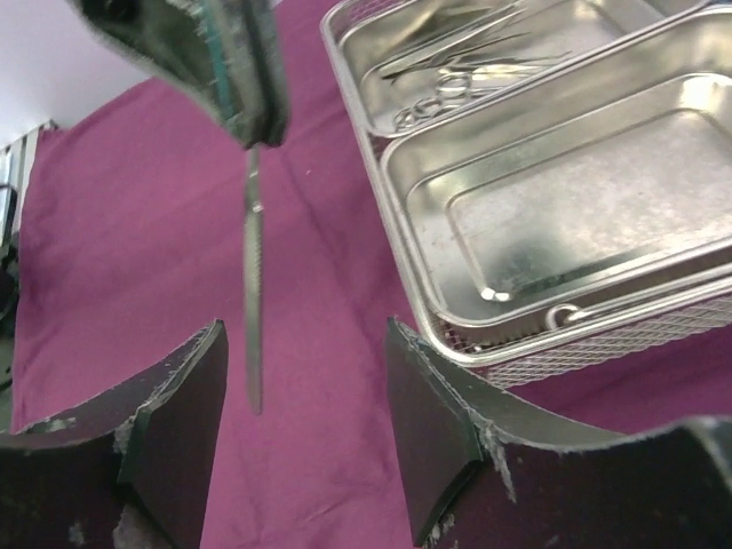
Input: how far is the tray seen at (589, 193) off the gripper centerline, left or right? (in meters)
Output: 0.186 metres to the right or so.
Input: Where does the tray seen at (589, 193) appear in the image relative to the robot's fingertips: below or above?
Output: In the image, the tray seen at (589, 193) is above the robot's fingertips.
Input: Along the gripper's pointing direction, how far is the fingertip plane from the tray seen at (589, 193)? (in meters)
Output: Looks like 0.166 metres.
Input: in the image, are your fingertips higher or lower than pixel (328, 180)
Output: In the image, the fingertips appear lower than pixel (328, 180).
